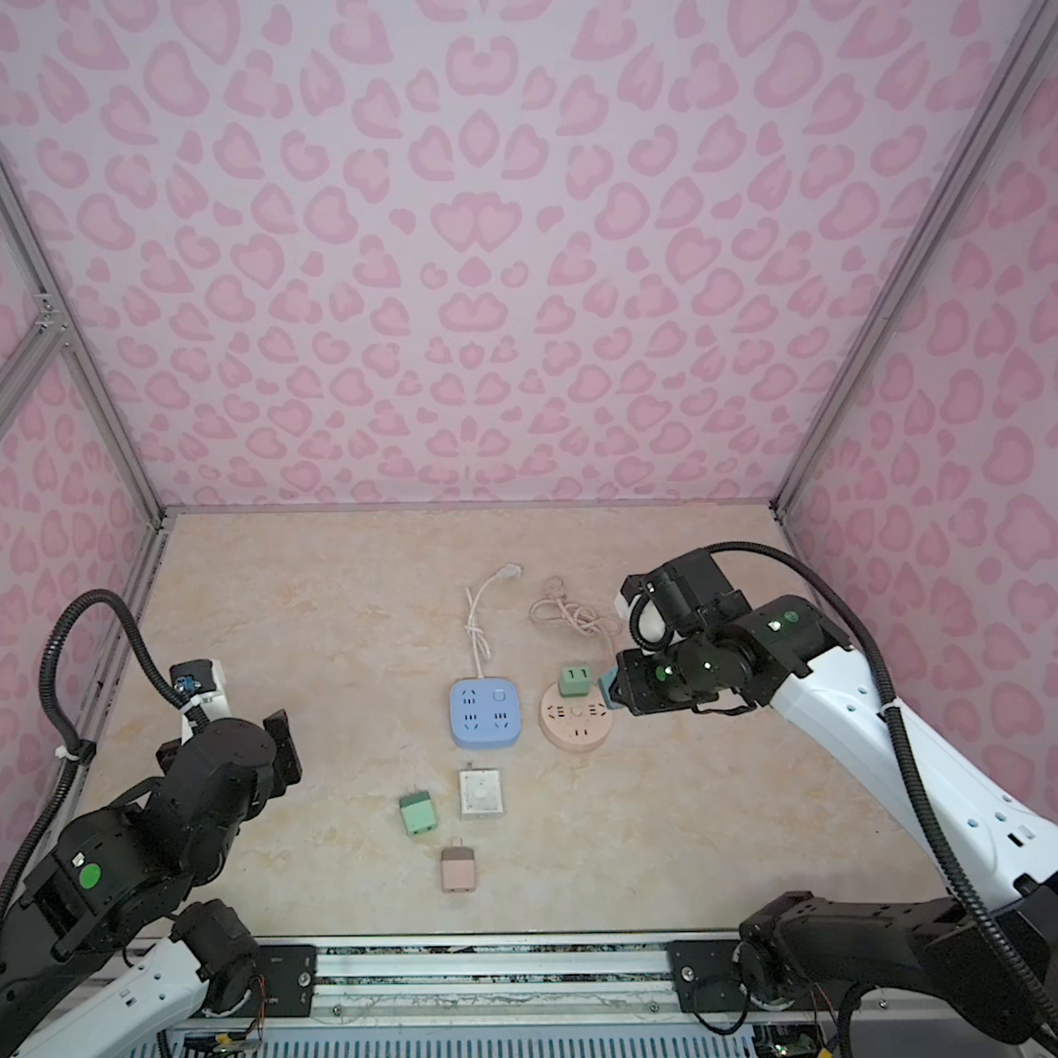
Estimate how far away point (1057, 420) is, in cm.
72.7
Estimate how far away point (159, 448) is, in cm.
116.2
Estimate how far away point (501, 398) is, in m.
1.09
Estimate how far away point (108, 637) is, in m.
1.11
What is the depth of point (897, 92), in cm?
77.0
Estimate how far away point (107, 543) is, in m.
1.13
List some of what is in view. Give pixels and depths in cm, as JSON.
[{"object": "pink plug adapter", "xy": [457, 866], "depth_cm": 81.8}, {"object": "blue square power strip", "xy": [486, 712], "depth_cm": 93.3}, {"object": "white square plug adapter", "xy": [480, 788], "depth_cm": 86.7}, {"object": "white power strip cable", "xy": [512, 571], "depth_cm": 111.2}]
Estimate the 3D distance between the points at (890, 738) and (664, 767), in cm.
48.9
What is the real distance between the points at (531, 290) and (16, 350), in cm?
71.0
